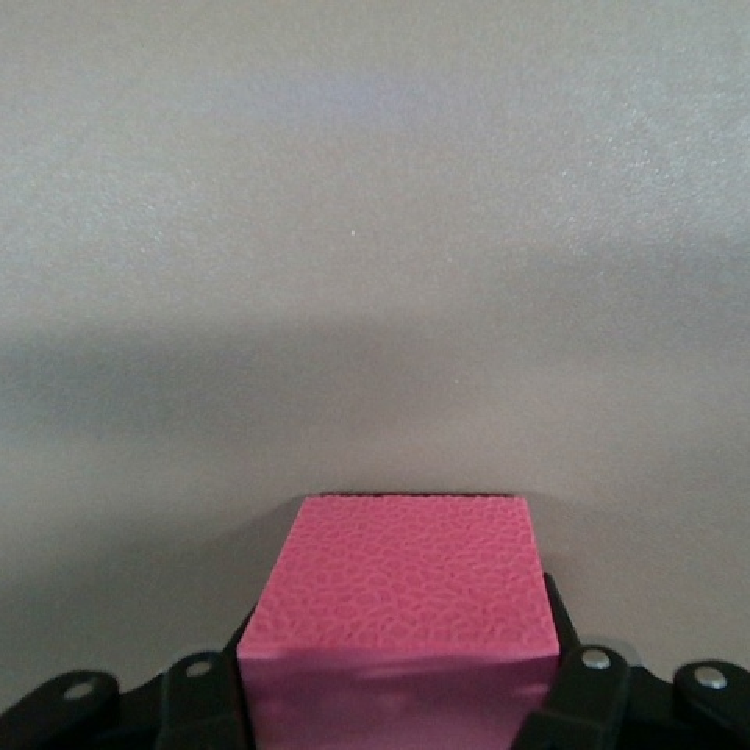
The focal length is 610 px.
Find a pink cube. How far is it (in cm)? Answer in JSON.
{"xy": [399, 633], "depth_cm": 11.5}
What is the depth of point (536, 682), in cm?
11.2
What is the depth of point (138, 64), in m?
0.15
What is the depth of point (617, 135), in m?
0.15
